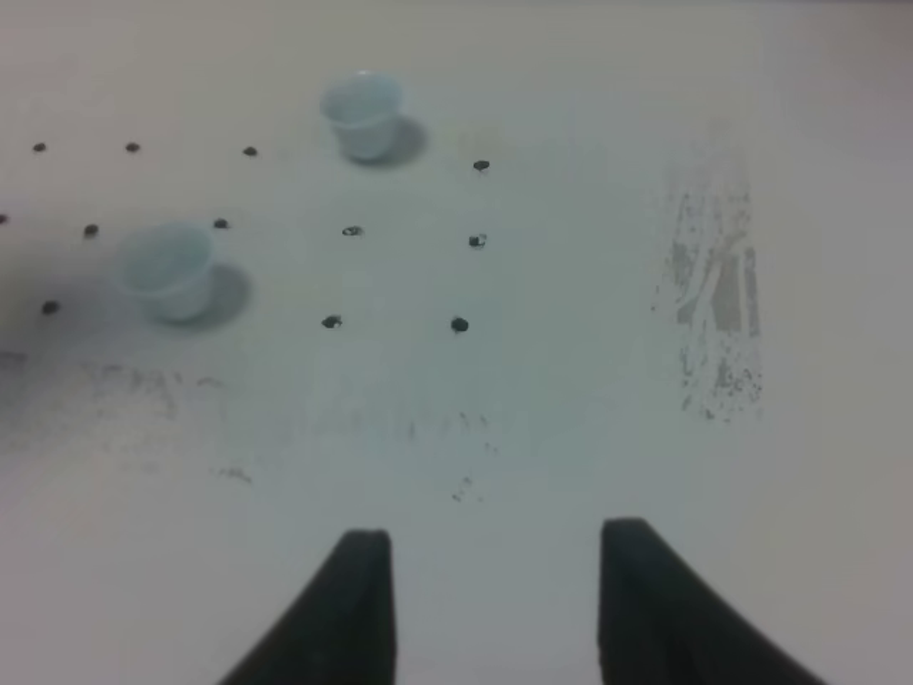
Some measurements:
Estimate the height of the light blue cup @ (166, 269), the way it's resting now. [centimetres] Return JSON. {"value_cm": 4.1}
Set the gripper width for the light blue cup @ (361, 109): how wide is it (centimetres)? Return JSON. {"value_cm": 4.9}
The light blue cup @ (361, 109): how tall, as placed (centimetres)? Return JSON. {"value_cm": 4.3}
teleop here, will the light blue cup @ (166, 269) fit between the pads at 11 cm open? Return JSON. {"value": true}
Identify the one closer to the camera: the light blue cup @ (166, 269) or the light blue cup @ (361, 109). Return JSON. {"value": "light blue cup @ (166, 269)"}
